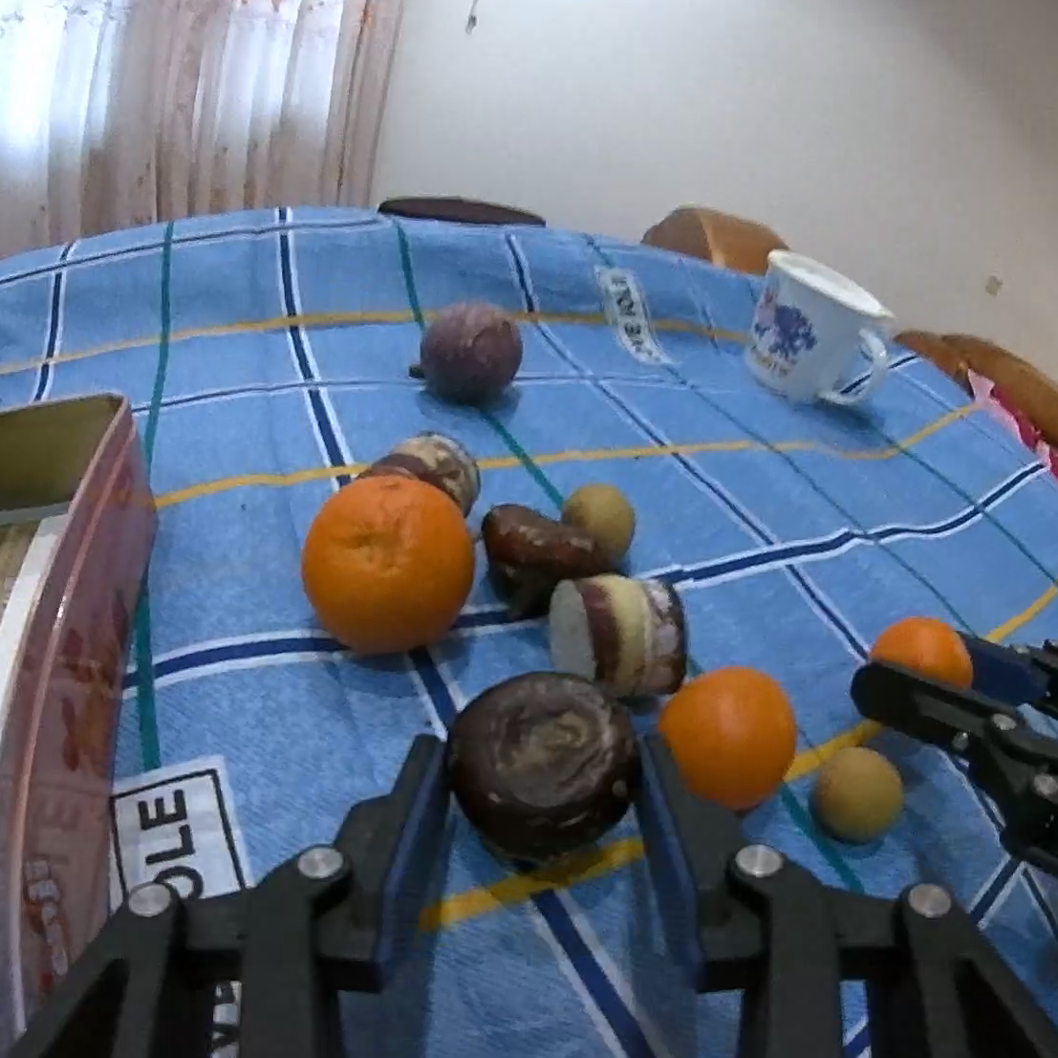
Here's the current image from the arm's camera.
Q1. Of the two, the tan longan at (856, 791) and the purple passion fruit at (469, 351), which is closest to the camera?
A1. the tan longan

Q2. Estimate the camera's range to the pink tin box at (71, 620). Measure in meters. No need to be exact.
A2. 0.10m

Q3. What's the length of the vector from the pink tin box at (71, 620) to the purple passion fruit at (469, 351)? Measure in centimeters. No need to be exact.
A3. 20cm

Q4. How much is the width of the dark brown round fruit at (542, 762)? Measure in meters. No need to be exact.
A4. 0.04m

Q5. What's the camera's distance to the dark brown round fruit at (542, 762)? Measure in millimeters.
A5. 107mm

